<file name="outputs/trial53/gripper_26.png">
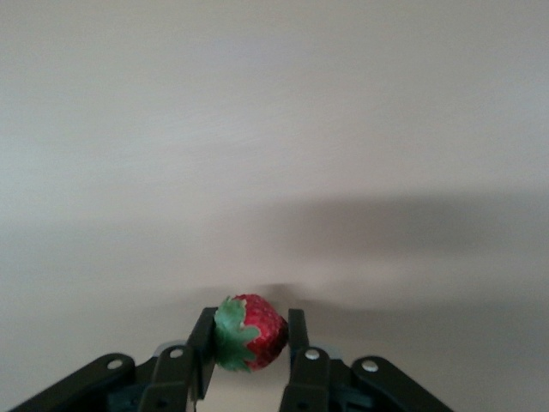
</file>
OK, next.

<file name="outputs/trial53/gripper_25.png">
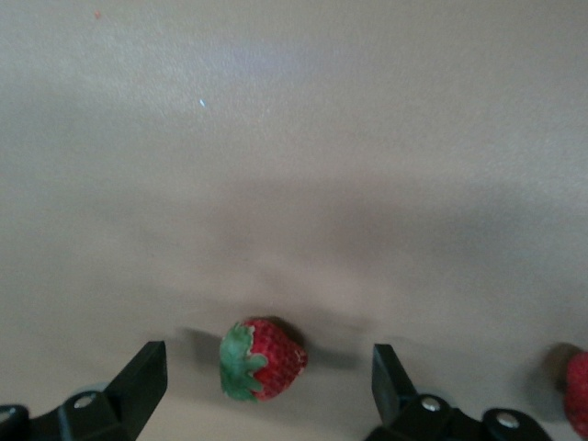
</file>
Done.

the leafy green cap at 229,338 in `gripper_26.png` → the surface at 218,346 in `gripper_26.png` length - 0.7 cm
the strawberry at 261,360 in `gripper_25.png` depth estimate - 13.8 cm
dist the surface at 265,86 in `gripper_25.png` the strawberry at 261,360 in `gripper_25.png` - 10.6 cm
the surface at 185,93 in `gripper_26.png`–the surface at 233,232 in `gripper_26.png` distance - 7.5 cm
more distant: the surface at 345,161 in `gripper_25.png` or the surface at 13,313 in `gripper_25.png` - the surface at 13,313 in `gripper_25.png`
